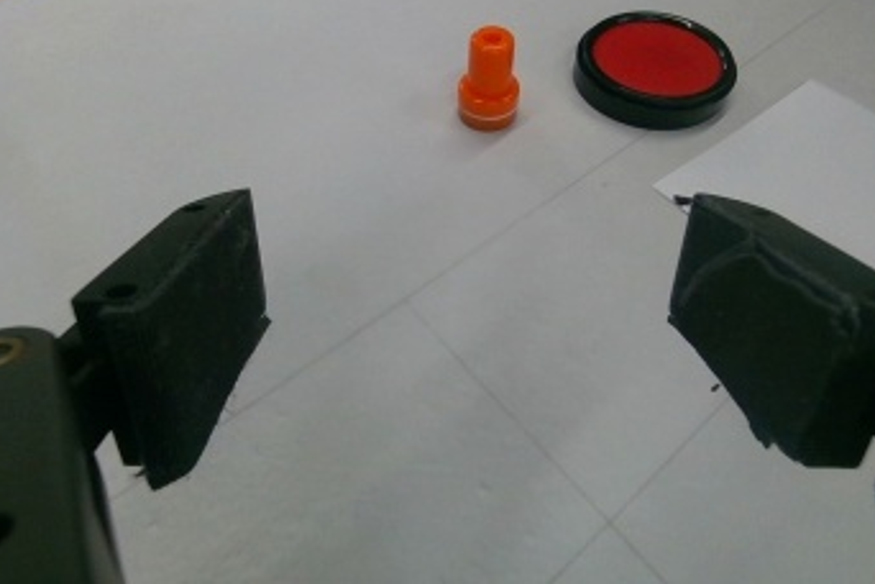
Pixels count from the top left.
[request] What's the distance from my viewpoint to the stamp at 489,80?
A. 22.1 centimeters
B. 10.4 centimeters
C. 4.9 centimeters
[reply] A
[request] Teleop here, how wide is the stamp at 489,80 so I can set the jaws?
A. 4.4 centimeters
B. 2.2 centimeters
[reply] B
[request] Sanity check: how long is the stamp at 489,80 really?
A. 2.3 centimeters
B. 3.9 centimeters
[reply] B
